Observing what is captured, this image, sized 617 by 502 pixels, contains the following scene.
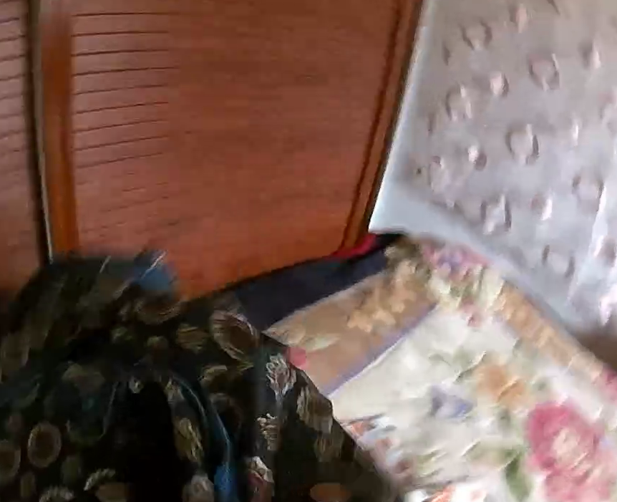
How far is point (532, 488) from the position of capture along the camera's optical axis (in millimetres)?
708

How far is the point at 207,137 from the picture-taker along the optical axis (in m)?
0.679

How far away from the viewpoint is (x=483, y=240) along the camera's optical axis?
1694 millimetres

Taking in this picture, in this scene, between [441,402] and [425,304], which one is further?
[425,304]

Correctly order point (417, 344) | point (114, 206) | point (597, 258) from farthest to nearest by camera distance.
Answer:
point (597, 258)
point (417, 344)
point (114, 206)

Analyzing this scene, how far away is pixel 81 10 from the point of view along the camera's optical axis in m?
0.421

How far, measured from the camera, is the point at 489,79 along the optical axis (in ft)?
4.962

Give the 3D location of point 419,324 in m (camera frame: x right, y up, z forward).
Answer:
(0.254, -0.158, 0.972)

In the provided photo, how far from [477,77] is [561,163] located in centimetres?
44.3

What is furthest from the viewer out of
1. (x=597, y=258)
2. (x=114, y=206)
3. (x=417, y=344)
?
(x=597, y=258)

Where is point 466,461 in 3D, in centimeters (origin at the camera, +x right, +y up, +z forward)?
(31.0, -37.3, 72.2)

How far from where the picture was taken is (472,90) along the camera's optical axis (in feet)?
5.164

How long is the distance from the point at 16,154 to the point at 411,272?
3.040 ft

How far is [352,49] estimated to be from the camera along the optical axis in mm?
811

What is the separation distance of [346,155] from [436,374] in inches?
19.97

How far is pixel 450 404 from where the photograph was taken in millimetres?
828

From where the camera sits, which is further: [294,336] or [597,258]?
[597,258]

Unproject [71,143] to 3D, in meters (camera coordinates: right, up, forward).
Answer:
(-0.298, 0.148, 0.505)

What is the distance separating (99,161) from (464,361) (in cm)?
83.5

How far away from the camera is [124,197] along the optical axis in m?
0.615

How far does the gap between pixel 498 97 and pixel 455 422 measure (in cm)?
123.8

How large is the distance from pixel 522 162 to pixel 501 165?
0.091m

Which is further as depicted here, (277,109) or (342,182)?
(342,182)
